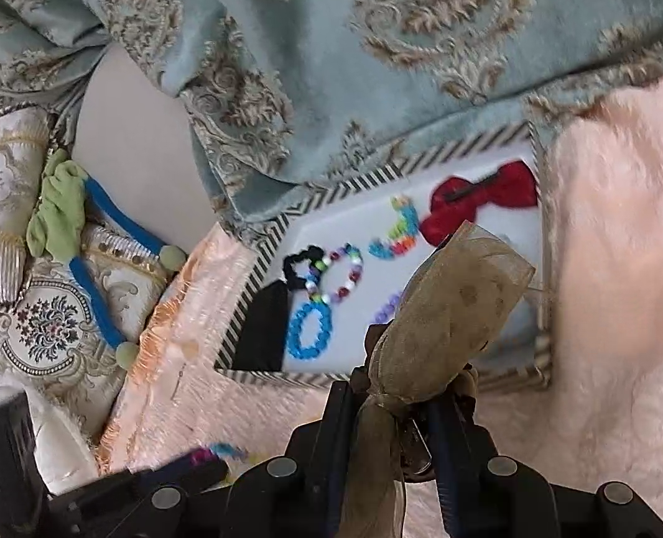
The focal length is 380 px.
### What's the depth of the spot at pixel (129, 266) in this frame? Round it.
0.88 m, roughly.

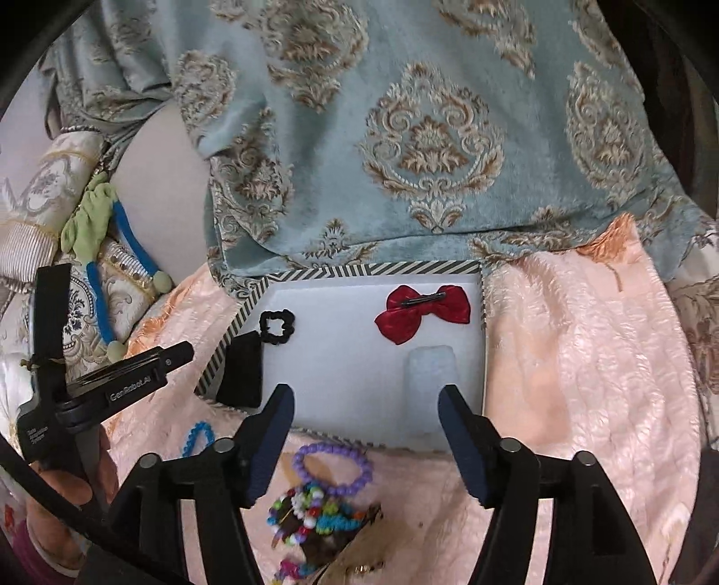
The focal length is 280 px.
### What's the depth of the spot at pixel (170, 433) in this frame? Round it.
0.30 m, roughly.

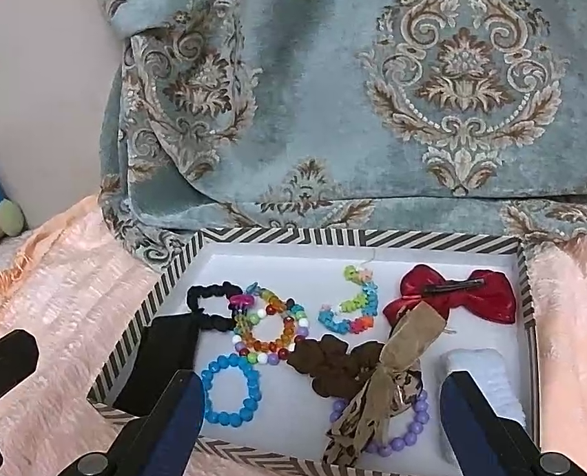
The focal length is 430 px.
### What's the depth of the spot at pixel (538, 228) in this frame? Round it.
0.36 m, roughly.

